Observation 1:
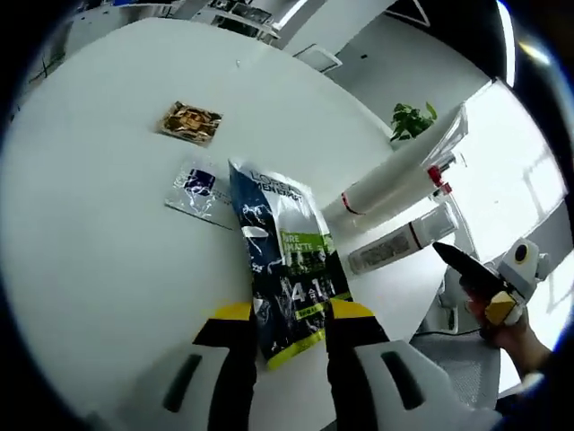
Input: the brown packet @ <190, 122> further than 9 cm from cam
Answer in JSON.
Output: {"estimate": true}
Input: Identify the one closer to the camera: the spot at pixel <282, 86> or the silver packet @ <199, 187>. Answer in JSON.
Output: {"estimate": "silver packet @ <199, 187>"}
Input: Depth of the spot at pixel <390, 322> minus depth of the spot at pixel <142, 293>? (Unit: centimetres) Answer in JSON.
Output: {"estimate_cm": 11.3}
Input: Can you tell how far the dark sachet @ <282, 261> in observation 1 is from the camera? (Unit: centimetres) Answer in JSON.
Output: {"estimate_cm": 14.4}
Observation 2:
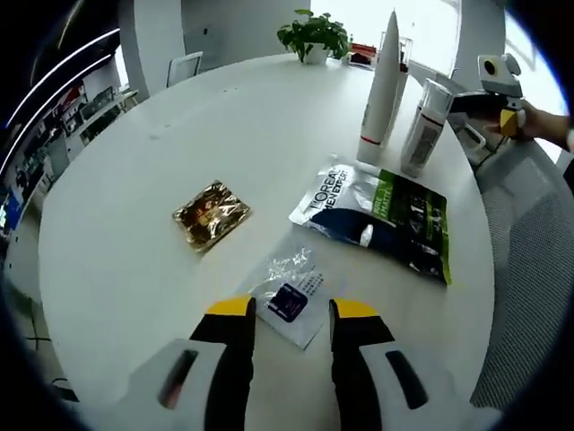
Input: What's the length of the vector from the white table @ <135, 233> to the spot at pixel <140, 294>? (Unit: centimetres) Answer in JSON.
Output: {"estimate_cm": 7.4}
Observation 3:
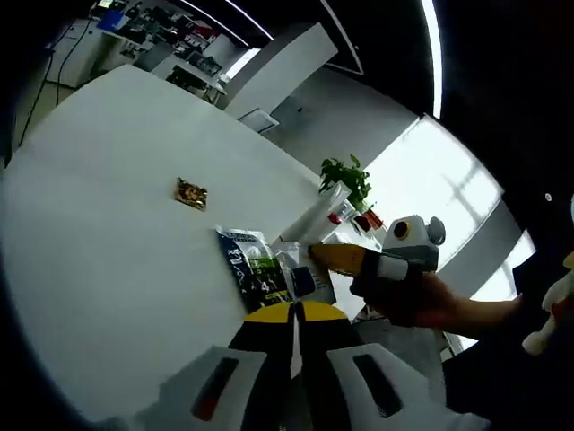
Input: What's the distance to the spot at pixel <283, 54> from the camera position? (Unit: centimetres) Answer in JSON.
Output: {"estimate_cm": 207.6}
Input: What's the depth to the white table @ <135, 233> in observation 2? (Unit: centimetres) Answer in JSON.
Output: {"estimate_cm": 15.8}
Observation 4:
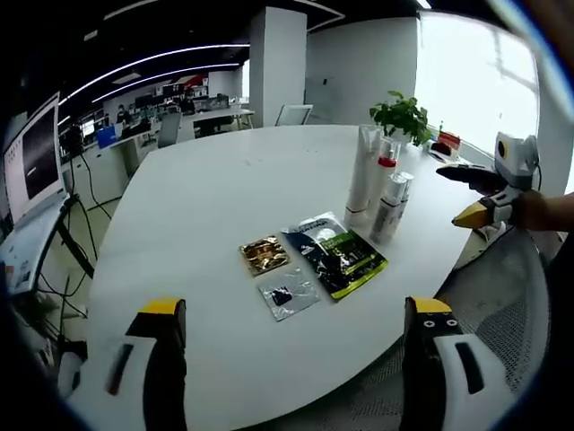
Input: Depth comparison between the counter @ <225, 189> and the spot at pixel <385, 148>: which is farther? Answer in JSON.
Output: {"estimate": "counter @ <225, 189>"}
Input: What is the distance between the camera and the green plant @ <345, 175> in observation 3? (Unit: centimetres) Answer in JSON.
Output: {"estimate_cm": 110.6}
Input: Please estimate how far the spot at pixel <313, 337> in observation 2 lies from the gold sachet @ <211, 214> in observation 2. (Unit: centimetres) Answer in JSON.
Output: {"estimate_cm": 13.9}
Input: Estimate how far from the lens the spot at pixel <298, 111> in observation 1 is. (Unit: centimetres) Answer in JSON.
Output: {"estimate_cm": 33.4}
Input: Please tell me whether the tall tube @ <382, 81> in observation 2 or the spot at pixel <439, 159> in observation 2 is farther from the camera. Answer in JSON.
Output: {"estimate": "spot at pixel <439, 159> in observation 2"}
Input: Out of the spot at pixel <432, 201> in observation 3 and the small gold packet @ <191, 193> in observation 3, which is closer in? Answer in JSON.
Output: {"estimate": "small gold packet @ <191, 193> in observation 3"}
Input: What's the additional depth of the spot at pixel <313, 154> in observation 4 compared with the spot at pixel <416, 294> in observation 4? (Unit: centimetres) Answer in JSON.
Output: {"estimate_cm": 45.9}
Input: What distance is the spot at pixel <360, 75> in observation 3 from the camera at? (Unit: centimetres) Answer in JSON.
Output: {"estimate_cm": 272.0}
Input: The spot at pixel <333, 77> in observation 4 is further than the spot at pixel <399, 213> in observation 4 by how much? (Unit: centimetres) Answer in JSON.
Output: {"estimate_cm": 240.2}
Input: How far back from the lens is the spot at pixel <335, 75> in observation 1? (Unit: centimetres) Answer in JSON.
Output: {"estimate_cm": 273.1}
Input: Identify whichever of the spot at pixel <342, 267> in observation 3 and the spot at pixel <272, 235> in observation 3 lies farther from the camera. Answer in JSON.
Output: {"estimate": "spot at pixel <272, 235> in observation 3"}
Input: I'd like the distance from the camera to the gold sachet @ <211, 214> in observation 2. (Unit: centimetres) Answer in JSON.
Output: {"estimate_cm": 17.1}
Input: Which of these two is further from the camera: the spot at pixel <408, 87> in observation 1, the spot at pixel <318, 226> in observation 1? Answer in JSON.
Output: {"estimate": "spot at pixel <408, 87> in observation 1"}
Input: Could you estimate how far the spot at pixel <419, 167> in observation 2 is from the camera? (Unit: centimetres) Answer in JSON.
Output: {"estimate_cm": 19.0}
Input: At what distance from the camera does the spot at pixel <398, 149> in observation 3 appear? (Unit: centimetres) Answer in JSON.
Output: {"estimate_cm": 239.2}
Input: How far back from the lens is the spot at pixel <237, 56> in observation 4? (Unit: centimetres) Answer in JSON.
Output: {"estimate_cm": 417.8}
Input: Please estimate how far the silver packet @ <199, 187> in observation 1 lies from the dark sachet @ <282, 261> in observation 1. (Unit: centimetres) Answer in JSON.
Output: {"estimate_cm": 9.1}
